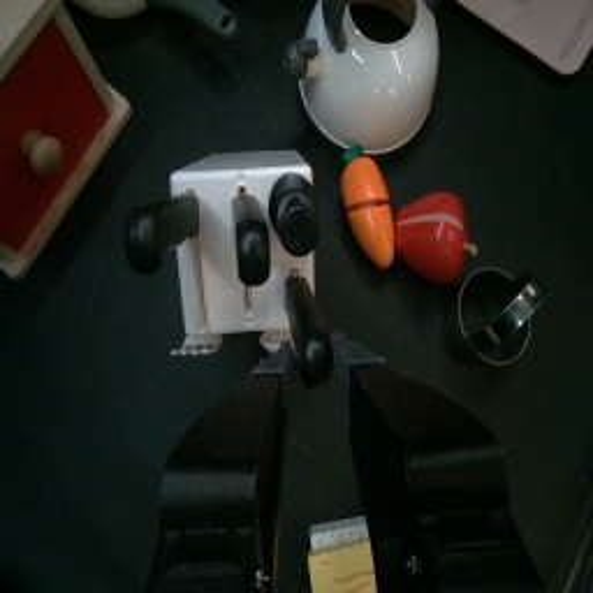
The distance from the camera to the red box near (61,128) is 27.3 centimeters.
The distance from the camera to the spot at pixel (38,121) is 25.4 centimeters.
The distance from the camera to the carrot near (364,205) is 28.7 centimeters.
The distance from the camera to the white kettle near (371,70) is 27.5 centimeters.
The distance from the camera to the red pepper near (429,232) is 27.3 centimeters.
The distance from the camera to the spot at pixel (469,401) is 28.7 centimeters.
